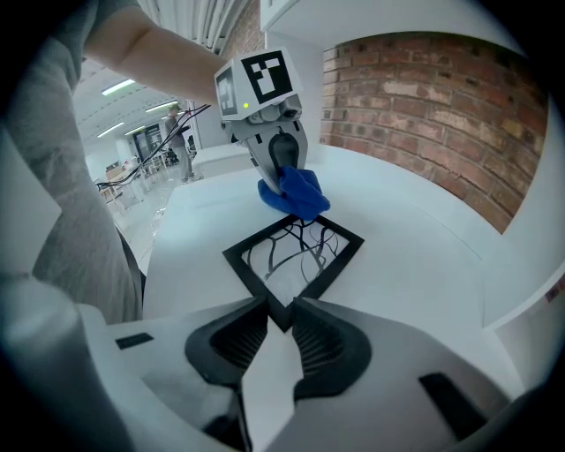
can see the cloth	Y
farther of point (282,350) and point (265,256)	point (265,256)
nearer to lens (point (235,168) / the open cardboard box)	no open cardboard box in this image
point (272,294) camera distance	120 mm
